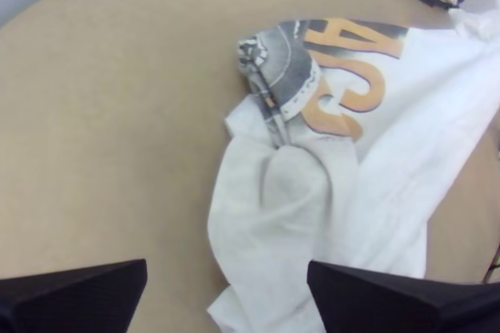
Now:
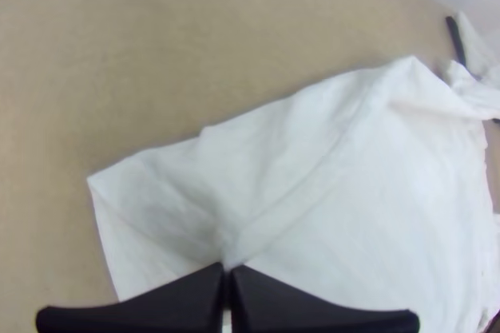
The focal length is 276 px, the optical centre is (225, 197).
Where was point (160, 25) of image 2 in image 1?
[49, 43]
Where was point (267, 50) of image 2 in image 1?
[115, 25]
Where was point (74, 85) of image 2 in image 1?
[7, 93]
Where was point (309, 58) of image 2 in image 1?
[149, 15]
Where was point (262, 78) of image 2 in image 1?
[110, 43]
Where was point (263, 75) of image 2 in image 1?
[111, 41]
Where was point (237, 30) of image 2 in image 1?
[94, 23]
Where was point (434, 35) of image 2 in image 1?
out of view
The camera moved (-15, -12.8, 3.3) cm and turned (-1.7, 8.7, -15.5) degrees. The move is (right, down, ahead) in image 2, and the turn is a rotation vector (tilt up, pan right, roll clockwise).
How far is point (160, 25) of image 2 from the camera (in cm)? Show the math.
In image 1: (49, 43)
Lens distortion: too large to triangulate
Depth by eye ≈ 18.9 cm
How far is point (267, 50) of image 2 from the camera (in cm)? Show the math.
In image 1: (115, 25)
Lens distortion: too large to triangulate
Depth by eye ≈ 21.6 cm
